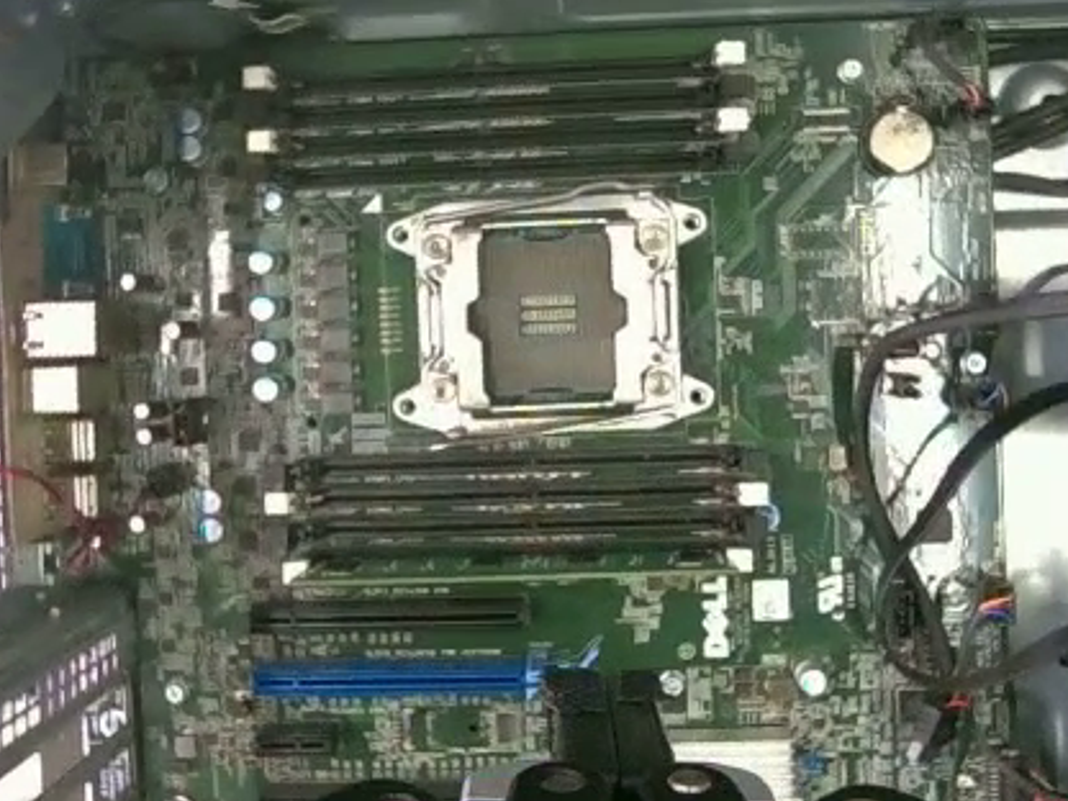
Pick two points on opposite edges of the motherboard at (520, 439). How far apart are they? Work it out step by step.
True size ~ 26.0 cm
Opposite edges: (32, 455), (848, 429)
Size in pixels = sqrt((848 - 32)**2 + (455 - 429)**2) = 816 px
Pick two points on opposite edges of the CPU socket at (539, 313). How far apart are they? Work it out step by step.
True size ~ 8.2 cm
Opposite edges: (418, 318), (675, 309)
Size in pixels = sqrt((675 - 418)**2 + (318 - 309)**2) = 257 px
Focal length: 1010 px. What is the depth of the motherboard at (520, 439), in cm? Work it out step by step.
Distance = focal length * true size / size in pixels = 1010 * 26.0 / 816 = 32.2 cm
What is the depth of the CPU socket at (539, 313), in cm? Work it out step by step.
Distance = focal length * true size / size in pixels = 1010 * 8.2 / 257 = 32.2 cm
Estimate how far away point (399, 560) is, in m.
0.331
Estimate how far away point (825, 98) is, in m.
0.323
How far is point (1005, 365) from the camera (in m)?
0.322
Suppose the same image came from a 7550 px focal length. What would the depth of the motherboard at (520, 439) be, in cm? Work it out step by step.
Distance = focal length * true size / size in pixels = 7550 * 26.0 / 816 = 240.6 cm
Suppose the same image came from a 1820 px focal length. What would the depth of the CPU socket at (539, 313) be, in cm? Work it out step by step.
Distance = focal length * true size / size in pixels = 1820 * 8.2 / 257 = 58.1 cm
